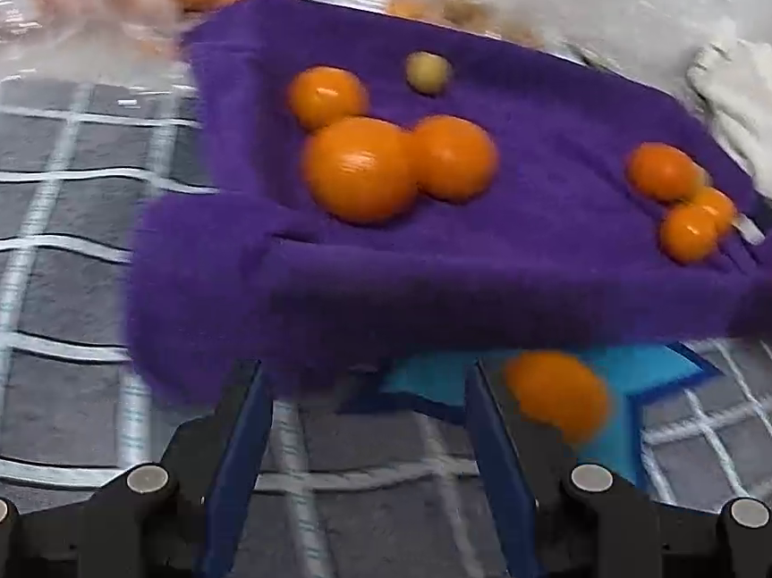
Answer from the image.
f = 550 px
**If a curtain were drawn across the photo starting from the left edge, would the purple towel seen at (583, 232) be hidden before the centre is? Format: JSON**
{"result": "no"}

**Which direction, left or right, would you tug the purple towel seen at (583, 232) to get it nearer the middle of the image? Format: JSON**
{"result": "left"}

